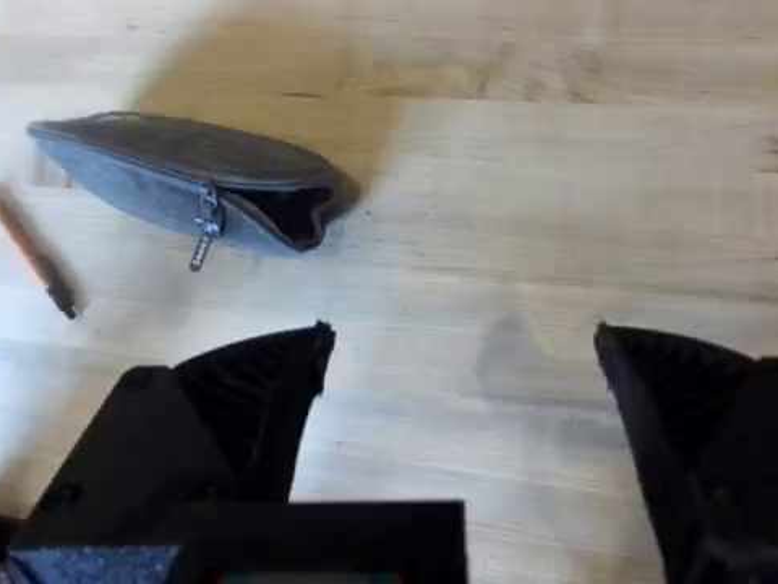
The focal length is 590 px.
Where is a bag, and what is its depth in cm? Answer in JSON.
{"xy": [226, 185], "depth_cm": 40.4}
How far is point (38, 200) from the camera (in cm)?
53.1
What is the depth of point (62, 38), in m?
0.536
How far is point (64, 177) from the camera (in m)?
0.527
